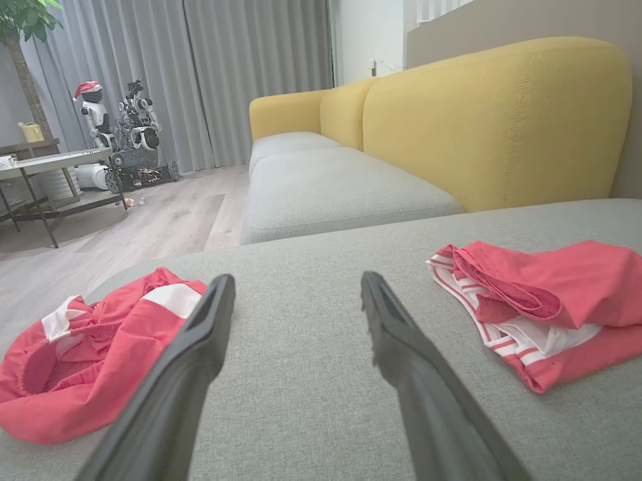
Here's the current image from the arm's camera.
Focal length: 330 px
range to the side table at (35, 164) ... 162 centimeters
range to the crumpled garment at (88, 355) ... 32 centimeters
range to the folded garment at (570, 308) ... 28 centimeters
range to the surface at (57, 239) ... 183 centimeters
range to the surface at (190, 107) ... 347 centimeters
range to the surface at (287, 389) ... 28 centimeters
